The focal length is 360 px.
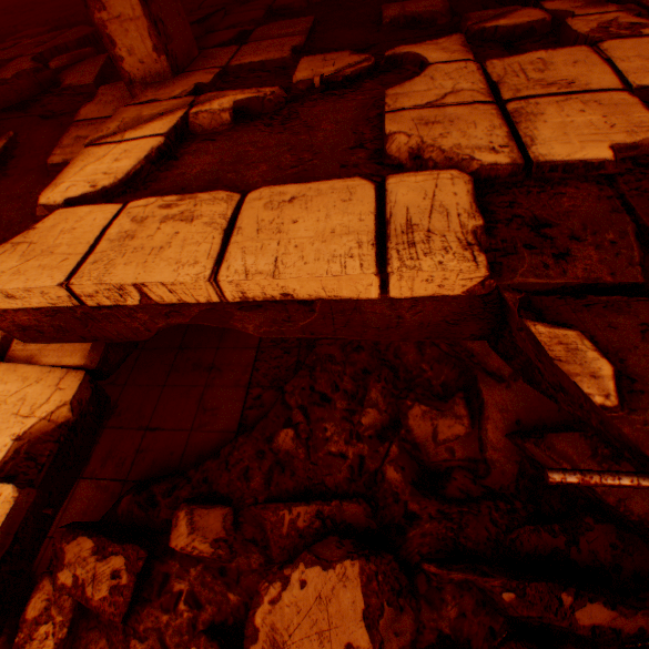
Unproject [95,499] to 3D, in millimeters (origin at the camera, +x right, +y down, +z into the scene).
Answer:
(-2390, 1829, 3827)

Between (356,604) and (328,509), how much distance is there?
776 mm

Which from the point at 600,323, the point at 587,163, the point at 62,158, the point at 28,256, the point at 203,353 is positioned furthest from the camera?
the point at 203,353

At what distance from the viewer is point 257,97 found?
2072 mm

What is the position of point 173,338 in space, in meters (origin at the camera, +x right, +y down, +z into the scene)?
(-2.10, 0.19, 5.00)

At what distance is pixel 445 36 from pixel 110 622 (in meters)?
5.08

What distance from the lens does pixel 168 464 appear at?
393 centimetres

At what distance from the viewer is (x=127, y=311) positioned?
1366mm

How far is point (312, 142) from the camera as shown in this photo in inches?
71.6

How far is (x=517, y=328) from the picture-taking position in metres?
1.08

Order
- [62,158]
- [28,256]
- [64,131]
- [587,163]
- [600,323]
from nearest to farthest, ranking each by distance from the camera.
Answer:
1. [600,323]
2. [587,163]
3. [28,256]
4. [62,158]
5. [64,131]

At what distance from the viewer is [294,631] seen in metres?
2.30

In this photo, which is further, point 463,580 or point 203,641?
point 203,641

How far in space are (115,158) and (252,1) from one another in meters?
3.53

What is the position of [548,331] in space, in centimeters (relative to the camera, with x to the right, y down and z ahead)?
(60, 2, 94)

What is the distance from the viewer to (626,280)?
1079 millimetres

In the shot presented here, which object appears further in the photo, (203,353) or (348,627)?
(203,353)

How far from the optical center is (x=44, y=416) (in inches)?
70.0

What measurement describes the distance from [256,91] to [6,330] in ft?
5.93

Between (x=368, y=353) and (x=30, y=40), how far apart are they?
5775 mm

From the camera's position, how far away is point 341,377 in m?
3.73

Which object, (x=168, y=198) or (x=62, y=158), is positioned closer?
(x=168, y=198)

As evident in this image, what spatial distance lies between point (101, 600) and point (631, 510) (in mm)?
3859
